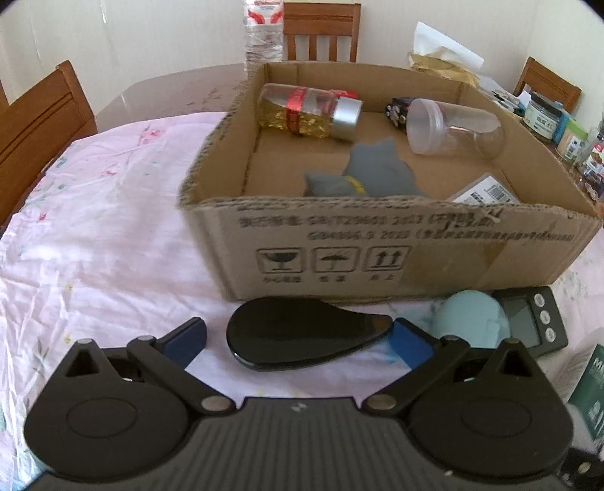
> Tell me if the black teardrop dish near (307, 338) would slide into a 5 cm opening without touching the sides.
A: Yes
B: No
A
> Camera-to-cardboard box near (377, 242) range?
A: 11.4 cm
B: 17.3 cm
A
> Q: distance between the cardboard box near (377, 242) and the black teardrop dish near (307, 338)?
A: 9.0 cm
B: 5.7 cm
B
